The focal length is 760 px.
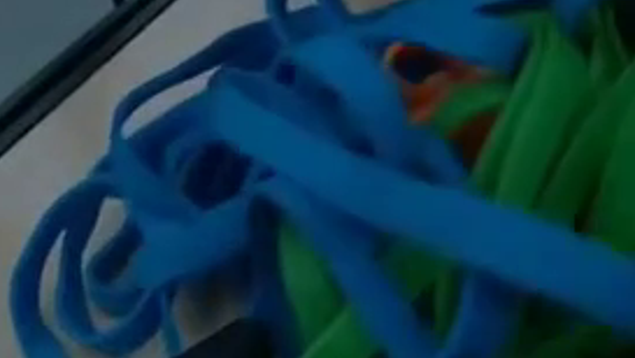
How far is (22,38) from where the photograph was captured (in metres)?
1.848

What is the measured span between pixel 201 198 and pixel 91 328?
1.19 inches

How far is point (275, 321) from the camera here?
0.104 metres

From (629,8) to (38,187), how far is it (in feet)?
0.416

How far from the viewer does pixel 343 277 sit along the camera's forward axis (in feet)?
0.300

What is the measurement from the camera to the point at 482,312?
3.22 inches

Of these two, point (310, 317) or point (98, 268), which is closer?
point (310, 317)

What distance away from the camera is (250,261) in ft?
0.364

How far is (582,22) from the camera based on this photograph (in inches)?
3.92

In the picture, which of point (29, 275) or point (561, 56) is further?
point (29, 275)

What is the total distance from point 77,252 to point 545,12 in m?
0.092

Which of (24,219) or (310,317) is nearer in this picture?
(310,317)

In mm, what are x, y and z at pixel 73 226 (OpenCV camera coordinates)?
(-44, 9, 143)

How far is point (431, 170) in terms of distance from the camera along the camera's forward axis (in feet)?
0.300

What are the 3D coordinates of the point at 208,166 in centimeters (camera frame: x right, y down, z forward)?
(-1.8, -0.2, 12.9)

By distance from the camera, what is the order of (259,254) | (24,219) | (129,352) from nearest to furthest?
(259,254) → (129,352) → (24,219)

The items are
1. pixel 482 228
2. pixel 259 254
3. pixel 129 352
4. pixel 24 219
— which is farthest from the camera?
pixel 24 219

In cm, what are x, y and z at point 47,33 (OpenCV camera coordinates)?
(-61.2, -33.0, 182.6)

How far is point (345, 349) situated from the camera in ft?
0.300

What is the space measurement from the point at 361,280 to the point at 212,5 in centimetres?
14.4

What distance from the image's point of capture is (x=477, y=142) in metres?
0.099

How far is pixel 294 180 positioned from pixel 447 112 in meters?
0.023

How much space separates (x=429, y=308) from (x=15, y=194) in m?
0.114
